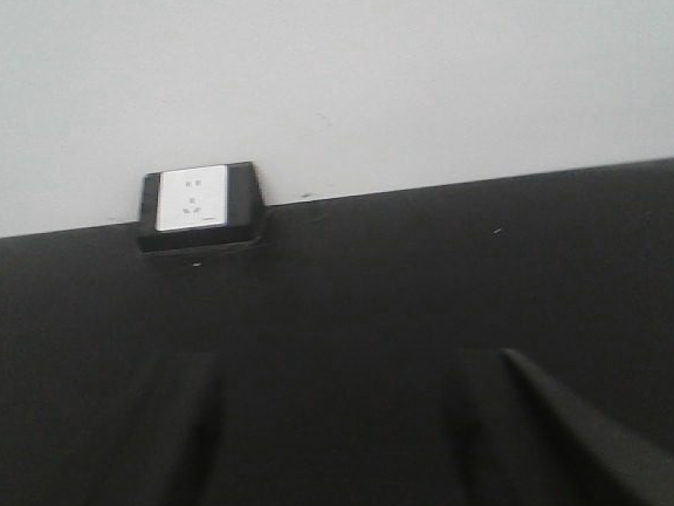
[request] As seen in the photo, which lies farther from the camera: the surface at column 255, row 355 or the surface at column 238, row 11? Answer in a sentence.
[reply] For the surface at column 255, row 355 versus the surface at column 238, row 11, the deeper object is the surface at column 238, row 11.
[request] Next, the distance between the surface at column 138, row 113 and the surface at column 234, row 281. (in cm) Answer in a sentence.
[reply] From the surface at column 138, row 113 to the surface at column 234, row 281 it is 25.9 centimeters.
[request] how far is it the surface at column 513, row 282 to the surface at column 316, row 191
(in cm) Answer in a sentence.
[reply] A string stretched from the surface at column 513, row 282 to the surface at column 316, row 191 would measure 30.7 centimeters.
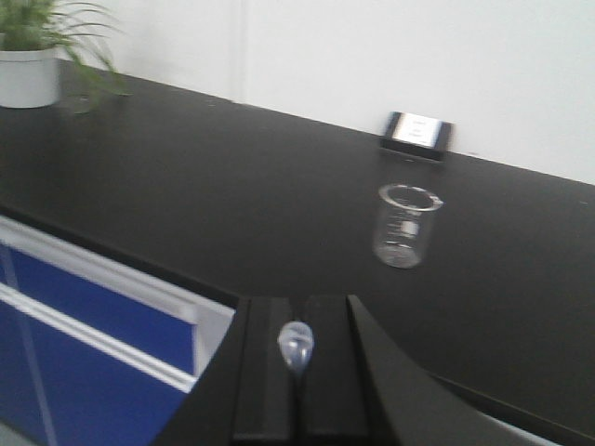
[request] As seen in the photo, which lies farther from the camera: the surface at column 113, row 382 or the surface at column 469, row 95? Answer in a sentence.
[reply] For the surface at column 113, row 382 versus the surface at column 469, row 95, the deeper object is the surface at column 469, row 95.
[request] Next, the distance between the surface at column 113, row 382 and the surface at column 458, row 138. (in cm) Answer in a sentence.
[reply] From the surface at column 113, row 382 to the surface at column 458, row 138 it is 89.2 centimeters.
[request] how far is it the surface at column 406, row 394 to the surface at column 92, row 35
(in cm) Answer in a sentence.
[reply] A string stretched from the surface at column 406, row 394 to the surface at column 92, row 35 would measure 153.1 centimeters.
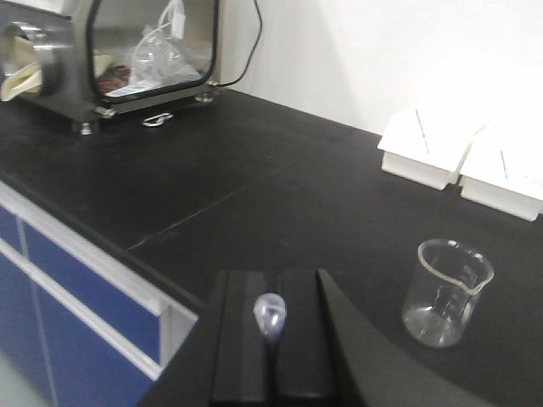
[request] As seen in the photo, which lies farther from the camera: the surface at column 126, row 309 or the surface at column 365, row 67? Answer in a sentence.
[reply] For the surface at column 126, row 309 versus the surface at column 365, row 67, the deeper object is the surface at column 365, row 67.
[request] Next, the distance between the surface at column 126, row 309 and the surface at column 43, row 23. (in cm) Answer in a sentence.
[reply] From the surface at column 126, row 309 to the surface at column 43, row 23 it is 56.6 centimeters.
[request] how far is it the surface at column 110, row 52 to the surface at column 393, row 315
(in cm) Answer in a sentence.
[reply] A string stretched from the surface at column 110, row 52 to the surface at column 393, row 315 would measure 78.3 centimeters.
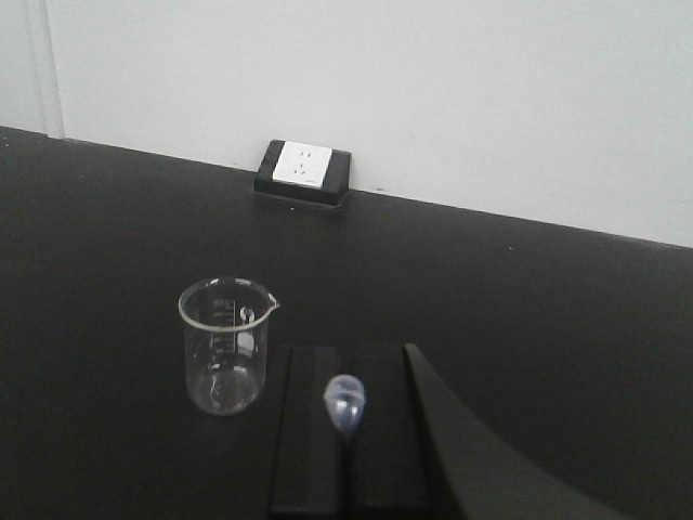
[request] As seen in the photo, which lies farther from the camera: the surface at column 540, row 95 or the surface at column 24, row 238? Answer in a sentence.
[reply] For the surface at column 540, row 95 versus the surface at column 24, row 238, the deeper object is the surface at column 540, row 95.
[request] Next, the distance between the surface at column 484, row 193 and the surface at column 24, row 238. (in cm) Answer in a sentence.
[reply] From the surface at column 484, row 193 to the surface at column 24, row 238 it is 69.2 centimeters.
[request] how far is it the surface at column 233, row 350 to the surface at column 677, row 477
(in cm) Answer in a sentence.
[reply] A string stretched from the surface at column 233, row 350 to the surface at column 677, row 477 would measure 38.5 centimeters.
